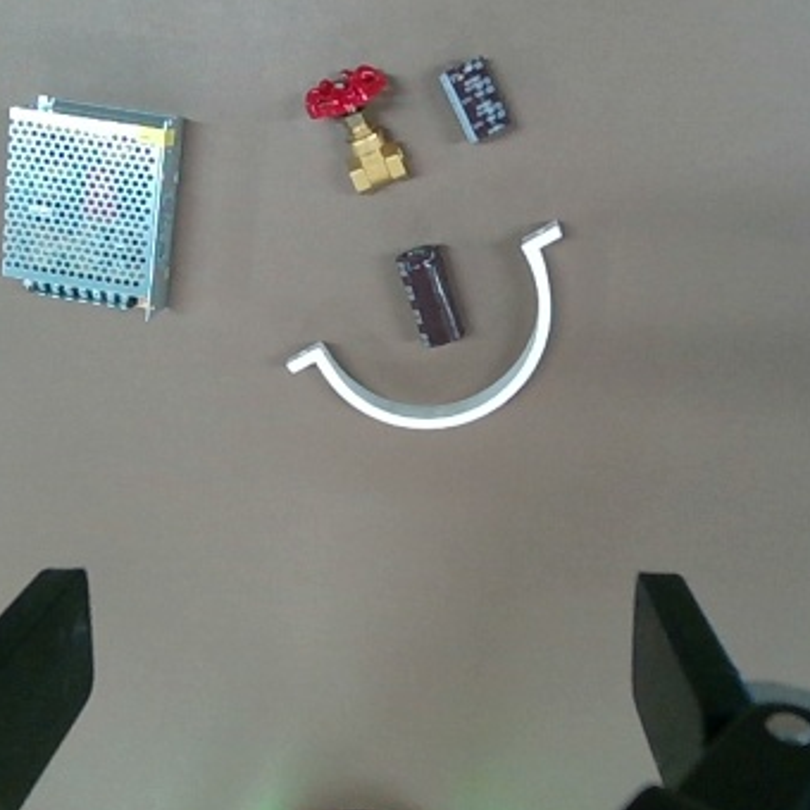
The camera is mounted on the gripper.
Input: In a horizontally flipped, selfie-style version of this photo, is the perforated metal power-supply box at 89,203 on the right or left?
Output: Right.
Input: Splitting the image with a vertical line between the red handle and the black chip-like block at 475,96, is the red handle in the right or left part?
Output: Left.
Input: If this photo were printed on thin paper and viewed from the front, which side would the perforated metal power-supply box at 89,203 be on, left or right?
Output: Left.
